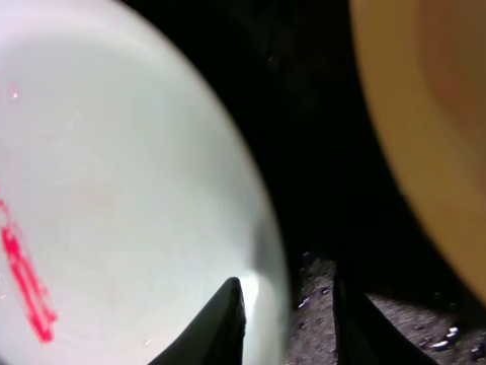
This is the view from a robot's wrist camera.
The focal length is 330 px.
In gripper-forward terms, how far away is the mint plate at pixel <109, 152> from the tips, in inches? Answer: 1.2 inches
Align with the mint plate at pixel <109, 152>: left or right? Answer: left
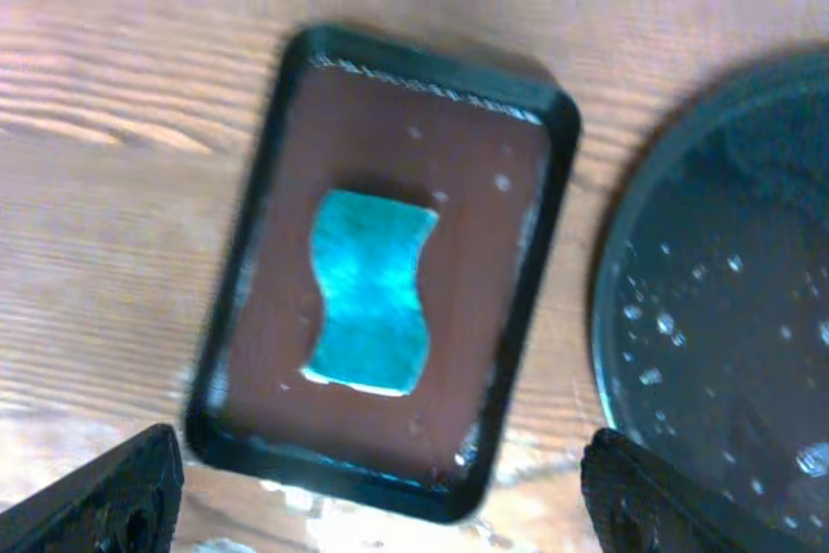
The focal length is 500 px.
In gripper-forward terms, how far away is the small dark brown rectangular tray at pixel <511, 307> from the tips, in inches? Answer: 8.5 inches
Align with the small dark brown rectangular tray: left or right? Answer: right
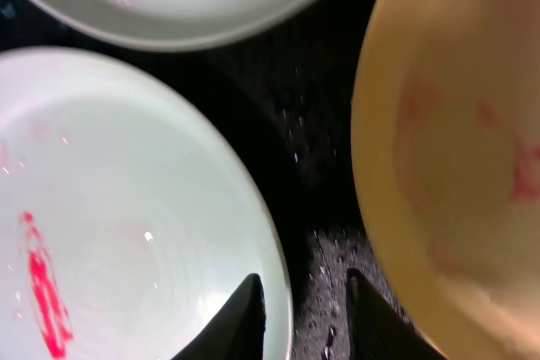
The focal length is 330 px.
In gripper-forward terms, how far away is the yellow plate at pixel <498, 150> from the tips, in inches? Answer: 0.9 inches
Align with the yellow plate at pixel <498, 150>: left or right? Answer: right
